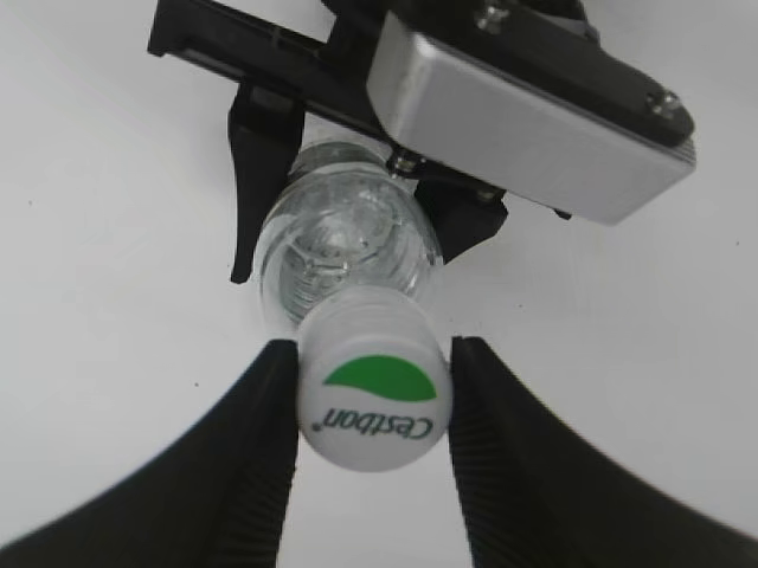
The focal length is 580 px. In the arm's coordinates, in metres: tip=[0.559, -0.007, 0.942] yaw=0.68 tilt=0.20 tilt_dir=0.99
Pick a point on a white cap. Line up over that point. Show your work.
White cap: at (374, 392)
Where the gripper would land: (376, 383)
Error right in the picture ≈ -0.003 m
Error up in the picture ≈ 0.006 m
Picture right, in the arm's axes = (cos(yaw), sin(yaw)) = (cos(0.68), sin(0.68)) = (0.778, 0.629)
Picture up, in the arm's axes = (-sin(yaw), cos(yaw)) = (-0.629, 0.778)
Move = error right × picture right + error up × picture up = -0.003 × (0.778, 0.629) + 0.006 × (-0.629, 0.778) = (-0.006, 0.003) m
Goal = tip + move = (0.559, -0.007) + (-0.006, 0.003) = (0.553, -0.004) m
Length of the move = √((-0.006)² + 0.003²) = 0.007 m
Lined up before moving (within 0.02 m)? 0.007 < 0.02, so yes
